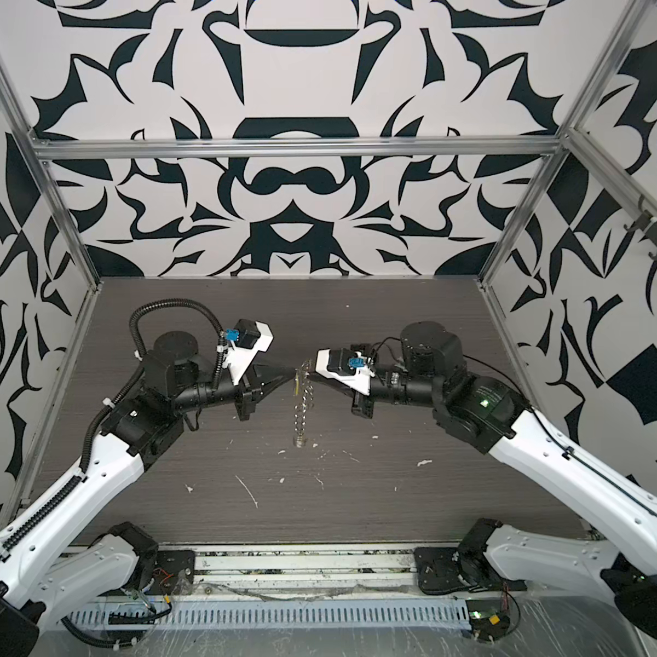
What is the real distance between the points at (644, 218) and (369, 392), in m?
0.582
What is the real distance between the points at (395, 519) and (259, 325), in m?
0.523
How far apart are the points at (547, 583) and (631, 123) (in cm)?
81.8
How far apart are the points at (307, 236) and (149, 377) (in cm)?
73.9
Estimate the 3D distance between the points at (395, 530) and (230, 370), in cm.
49.0
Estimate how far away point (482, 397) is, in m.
0.503
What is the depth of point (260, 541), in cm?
79.1
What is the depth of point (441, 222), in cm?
113.2
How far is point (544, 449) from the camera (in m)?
0.461
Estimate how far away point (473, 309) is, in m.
1.207
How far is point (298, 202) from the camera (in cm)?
108.8
